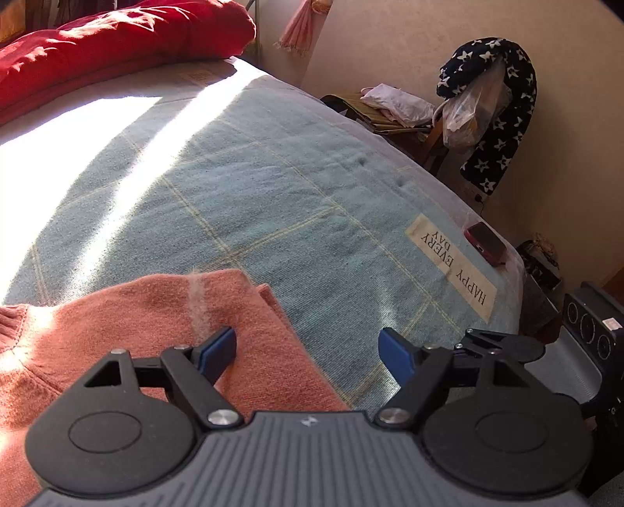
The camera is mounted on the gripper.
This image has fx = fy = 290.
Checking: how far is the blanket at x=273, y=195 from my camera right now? 30.9 cm
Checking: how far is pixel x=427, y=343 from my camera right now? 25.2 cm
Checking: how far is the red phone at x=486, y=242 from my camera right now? 41.5 cm
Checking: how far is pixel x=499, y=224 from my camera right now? 122.4 cm
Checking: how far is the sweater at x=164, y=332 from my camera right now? 14.3 cm
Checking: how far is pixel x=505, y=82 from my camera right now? 65.6 cm
